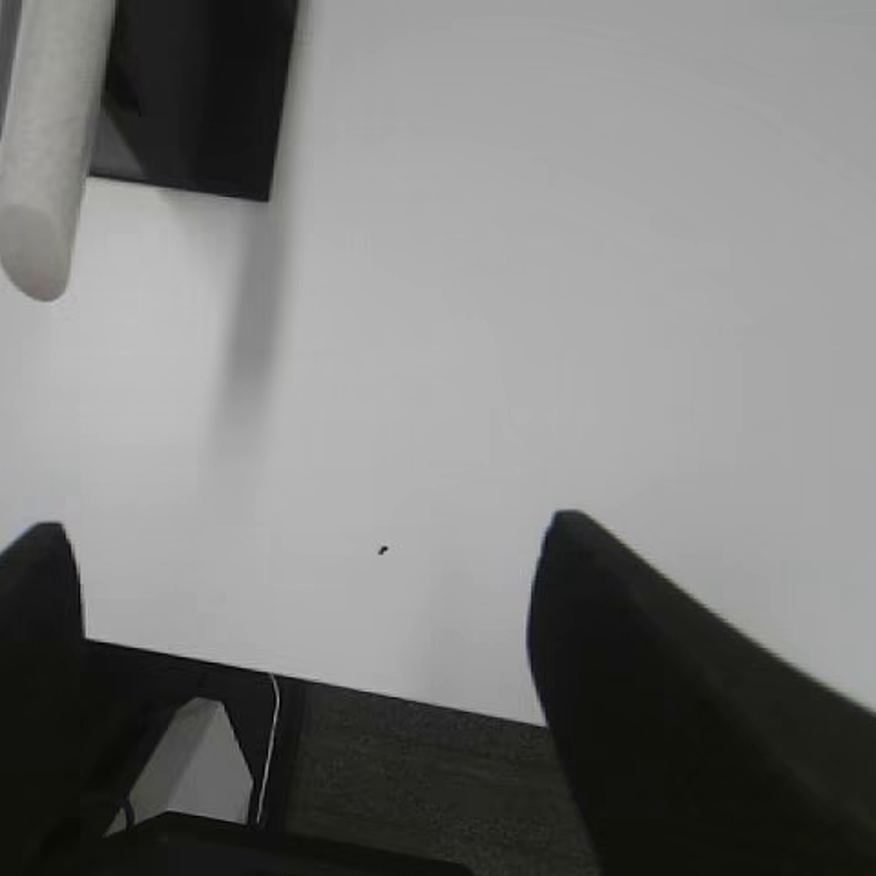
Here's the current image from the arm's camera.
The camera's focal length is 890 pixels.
What offset, measured in the gripper's frame, separates the fingertips from the black holder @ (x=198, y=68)? left 3.6 cm; up 4.9 cm; forward 25.3 cm
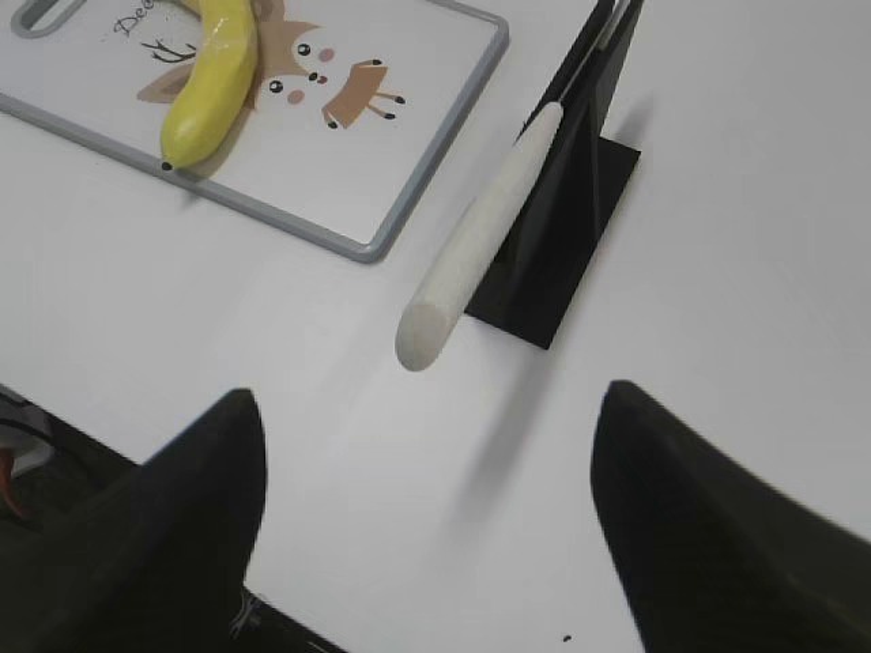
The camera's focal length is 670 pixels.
What offset, measured in the gripper's frame, separates the fingertips from the cutting board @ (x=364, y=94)? left 3.8 cm; up 1.3 cm; forward 37.2 cm
